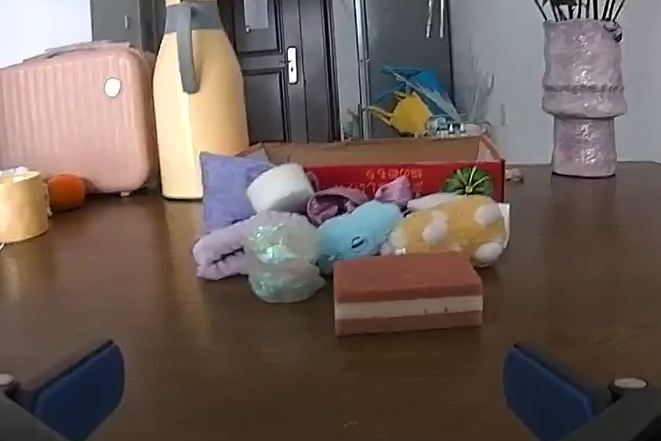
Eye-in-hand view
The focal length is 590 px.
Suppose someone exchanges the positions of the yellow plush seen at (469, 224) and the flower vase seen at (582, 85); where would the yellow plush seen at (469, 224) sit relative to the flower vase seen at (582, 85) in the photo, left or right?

right

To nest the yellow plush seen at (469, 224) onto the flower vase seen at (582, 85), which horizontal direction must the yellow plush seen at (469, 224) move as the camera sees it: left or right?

right

